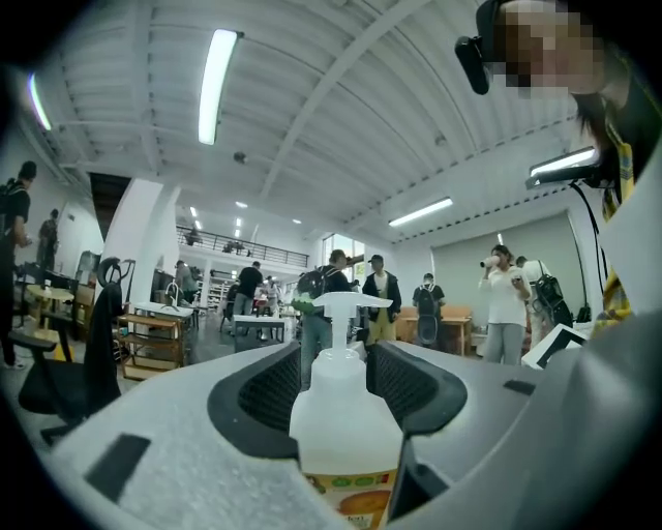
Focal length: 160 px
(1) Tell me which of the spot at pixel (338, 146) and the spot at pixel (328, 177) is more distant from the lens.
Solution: spot at pixel (328, 177)
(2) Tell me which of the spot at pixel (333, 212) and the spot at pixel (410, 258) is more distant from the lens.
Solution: spot at pixel (410, 258)
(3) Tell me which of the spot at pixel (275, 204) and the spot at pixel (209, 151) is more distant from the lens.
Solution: spot at pixel (275, 204)
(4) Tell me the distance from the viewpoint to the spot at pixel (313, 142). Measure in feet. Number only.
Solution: 5.3
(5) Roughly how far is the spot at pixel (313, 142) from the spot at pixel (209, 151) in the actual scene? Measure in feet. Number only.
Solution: 4.9
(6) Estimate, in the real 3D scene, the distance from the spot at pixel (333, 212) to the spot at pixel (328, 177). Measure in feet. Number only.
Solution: 3.4
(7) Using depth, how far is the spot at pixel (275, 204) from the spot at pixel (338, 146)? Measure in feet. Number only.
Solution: 5.1
